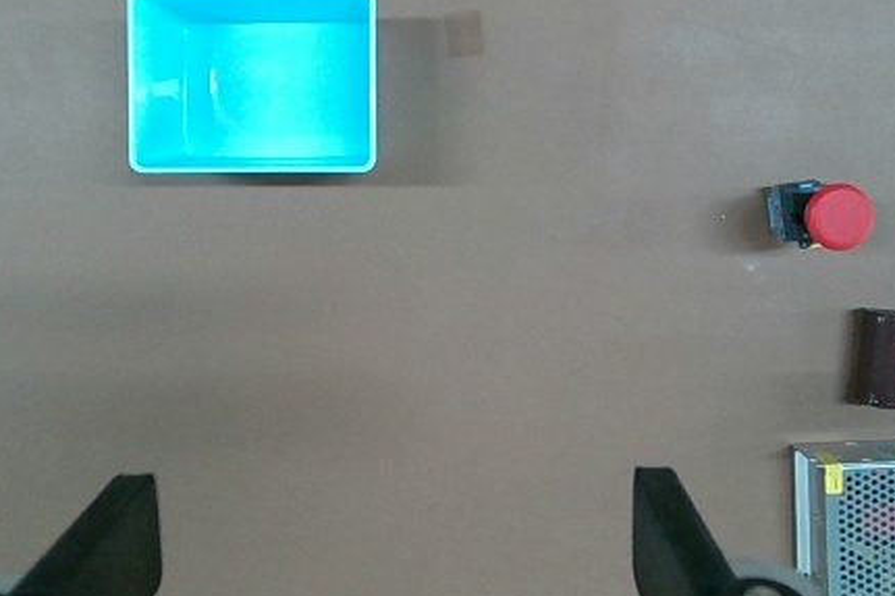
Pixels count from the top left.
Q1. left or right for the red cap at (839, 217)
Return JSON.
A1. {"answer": "right"}

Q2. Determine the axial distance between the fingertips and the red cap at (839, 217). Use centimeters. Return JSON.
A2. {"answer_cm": 29.5}

